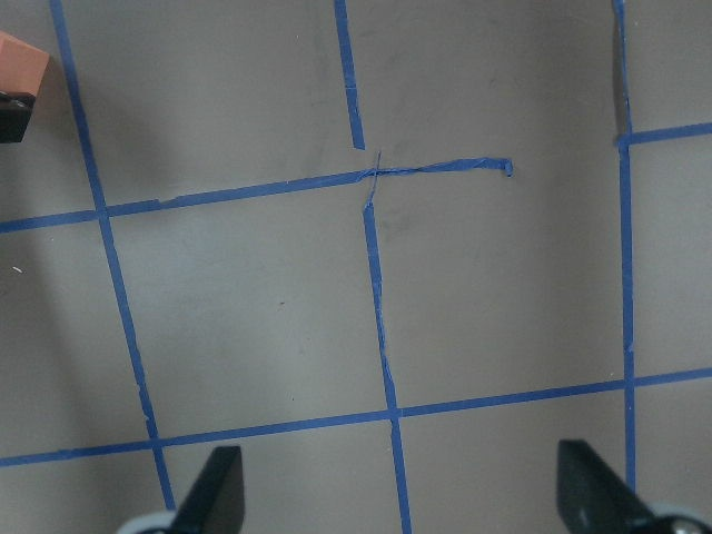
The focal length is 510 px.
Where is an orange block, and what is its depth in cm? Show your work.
Position in the image: (23, 61)
Endpoints: (18, 91), (24, 43)
Size in pixels = √((24 - 18)² + (91 - 43)²) = 48 px
Physical size ≈ 3.9 cm
Distance = focal length × physical size / size in pixels = 510 × 3.9 / 48 = 41.4 cm
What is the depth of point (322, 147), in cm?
46.7
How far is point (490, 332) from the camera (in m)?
0.51
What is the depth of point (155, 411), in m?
0.52
